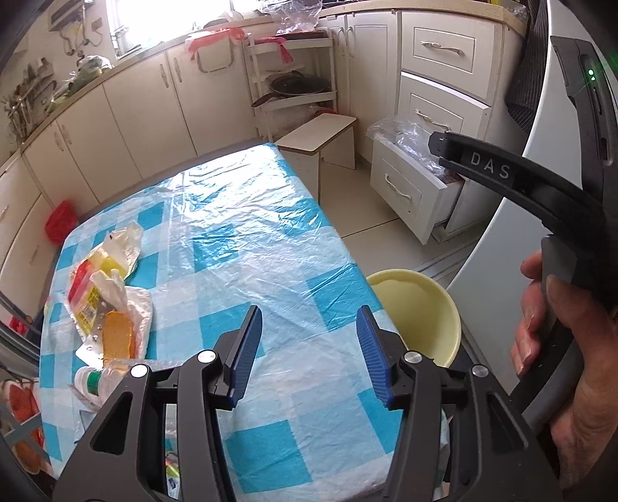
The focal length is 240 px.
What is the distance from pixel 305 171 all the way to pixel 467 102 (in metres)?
0.575

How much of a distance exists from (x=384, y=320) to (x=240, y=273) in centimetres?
14.7

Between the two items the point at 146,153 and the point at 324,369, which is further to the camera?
the point at 146,153

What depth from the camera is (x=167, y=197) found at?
13.33 inches

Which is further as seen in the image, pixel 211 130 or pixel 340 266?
pixel 211 130

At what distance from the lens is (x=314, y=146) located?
2.402 ft

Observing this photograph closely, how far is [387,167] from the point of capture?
27.52 inches

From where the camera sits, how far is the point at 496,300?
373 mm

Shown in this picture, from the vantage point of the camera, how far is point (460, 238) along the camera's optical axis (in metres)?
0.765

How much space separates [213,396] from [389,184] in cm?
73.8

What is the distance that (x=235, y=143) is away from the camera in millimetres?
1202

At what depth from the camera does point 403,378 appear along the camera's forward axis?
0.069m

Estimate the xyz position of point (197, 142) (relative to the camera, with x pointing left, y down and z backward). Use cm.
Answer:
(59.7, -59.5, -110.7)

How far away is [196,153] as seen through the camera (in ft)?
3.786

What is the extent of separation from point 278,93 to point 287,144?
0.378 meters

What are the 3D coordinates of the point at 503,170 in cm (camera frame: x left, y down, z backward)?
(-8.4, -3.5, -7.2)

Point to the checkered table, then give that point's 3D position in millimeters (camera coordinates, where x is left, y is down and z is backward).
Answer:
[251, 239], at (63, -13, -264)

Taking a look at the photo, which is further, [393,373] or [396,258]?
[396,258]
